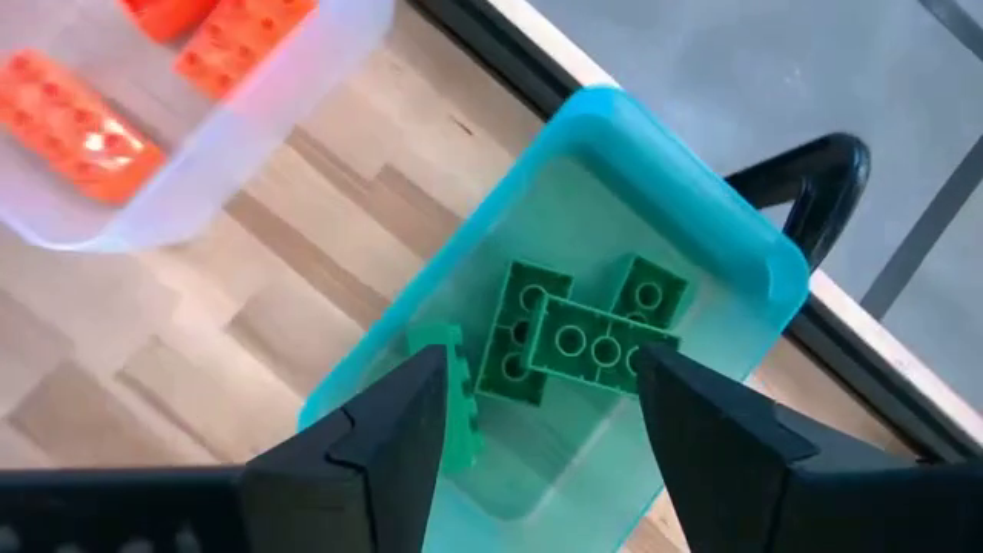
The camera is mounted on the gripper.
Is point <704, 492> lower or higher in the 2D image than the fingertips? lower
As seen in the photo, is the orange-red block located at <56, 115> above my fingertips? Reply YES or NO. YES
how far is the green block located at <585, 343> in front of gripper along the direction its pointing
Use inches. 3.8 in
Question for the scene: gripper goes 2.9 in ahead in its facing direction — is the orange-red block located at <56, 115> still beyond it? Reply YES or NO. YES
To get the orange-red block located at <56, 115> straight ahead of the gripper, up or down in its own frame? up
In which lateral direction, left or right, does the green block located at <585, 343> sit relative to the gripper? right
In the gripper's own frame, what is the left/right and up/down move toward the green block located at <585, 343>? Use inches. right 1.0 in and down 1.8 in
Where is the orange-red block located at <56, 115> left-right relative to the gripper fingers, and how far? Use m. left 0.202 m
